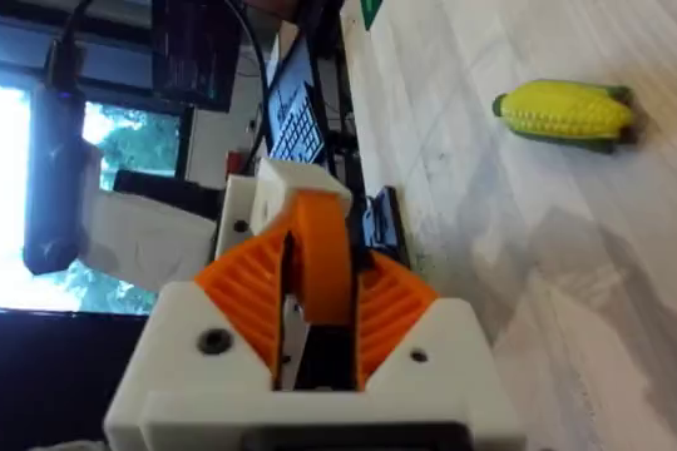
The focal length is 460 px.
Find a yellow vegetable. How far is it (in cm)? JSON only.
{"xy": [567, 112], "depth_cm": 24.3}
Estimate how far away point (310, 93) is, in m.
0.76
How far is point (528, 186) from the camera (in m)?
0.30
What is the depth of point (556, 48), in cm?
29.2
